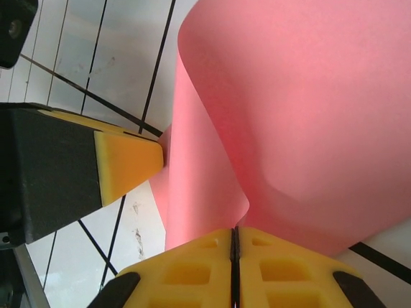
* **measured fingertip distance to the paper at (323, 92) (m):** 0.061
